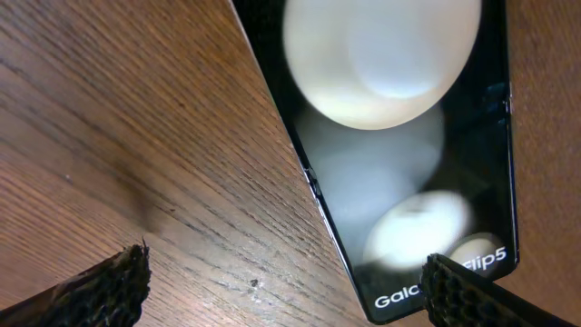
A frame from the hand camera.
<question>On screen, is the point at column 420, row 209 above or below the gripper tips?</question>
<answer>Above.</answer>
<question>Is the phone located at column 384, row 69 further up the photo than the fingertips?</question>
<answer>Yes.</answer>
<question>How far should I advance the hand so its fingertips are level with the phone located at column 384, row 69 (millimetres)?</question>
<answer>21 mm.</answer>
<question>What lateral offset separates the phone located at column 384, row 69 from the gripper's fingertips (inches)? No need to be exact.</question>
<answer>1 in to the right.</answer>
